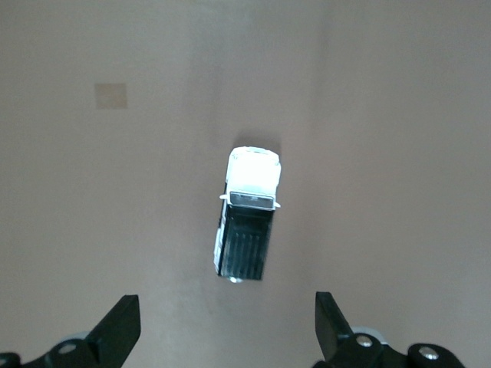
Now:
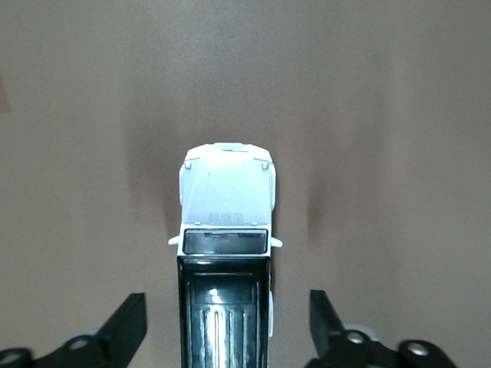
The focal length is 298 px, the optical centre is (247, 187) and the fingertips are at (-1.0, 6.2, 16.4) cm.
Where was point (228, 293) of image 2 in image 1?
[252, 225]
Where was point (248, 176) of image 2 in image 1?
[266, 167]
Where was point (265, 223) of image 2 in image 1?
[272, 194]
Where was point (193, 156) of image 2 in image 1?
[238, 152]
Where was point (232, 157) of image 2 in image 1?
[258, 156]
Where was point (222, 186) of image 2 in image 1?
[252, 171]
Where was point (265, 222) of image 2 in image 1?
[272, 193]
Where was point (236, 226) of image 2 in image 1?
[257, 193]
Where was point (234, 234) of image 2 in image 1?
[256, 197]
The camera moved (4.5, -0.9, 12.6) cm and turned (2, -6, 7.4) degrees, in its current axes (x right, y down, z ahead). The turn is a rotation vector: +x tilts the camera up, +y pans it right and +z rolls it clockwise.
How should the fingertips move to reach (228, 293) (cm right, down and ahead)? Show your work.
Same point in image 1: (252, 225)
Lens distortion: small
With the camera's turn undone = (252, 225) rotated by (-2, 6, -7.4) degrees = (289, 233)
Parallax in x = 289 - 228 = 61 px
Pixels from centre = 289 - 247 = 42 px
Depth = (focal length * move right - pixels from centre * move ahead) / parallax = (298 * 4.5 - 42 * 12.6) / 61 = (1341 - 529.2) / 61 = 811.8 / 61 = 13.3 cm
Right of the camera = (x - centre x) * depth / focal length = (228 - 247) * 13.3 / 298 = -0.8 cm
Down from the camera = (y - centre y) * depth / focal length = (293 - 187) * 13.3 / 298 = 4.7 cm
From the fingertips = (right, down, depth) - fingertips = (-0.8, 4.7, 13.3) - (-1.0, 6.2, 16.4) = (0.2, -1.5, -3.1) cm
Would closing now pinch that exact spot? maybe
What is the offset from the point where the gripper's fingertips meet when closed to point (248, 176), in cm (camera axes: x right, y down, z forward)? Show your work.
Same point in image 1: (266, 167)
Lens distortion: small
With the camera's turn undone = (266, 167) rotated by (-2, 6, -7.4) degrees = (295, 173)
Parallax in x = 295 - 248 = 47 px
Pixels from centre = 295 - 247 = 48 px
Depth = (focal length * move right - pixels from centre * move ahead) / parallax = (298 * 4.5 - 48 * 12.6) / 47 = (1341 - 604.8) / 47 = 736.2 / 47 = 15.7 cm
Right of the camera = (x - centre x) * depth / focal length = (248 - 247) * 15.7 / 298 = 0.1 cm
Down from the camera = (y - centre y) * depth / focal length = (176 - 187) * 15.7 / 298 = -0.6 cm
From the fingertips = (right, down, depth) - fingertips = (0.1, -0.6, 15.7) - (-1.0, 6.2, 16.4) = (1.1, -6.8, -0.7) cm
Would closing now pinch that exact spot? no
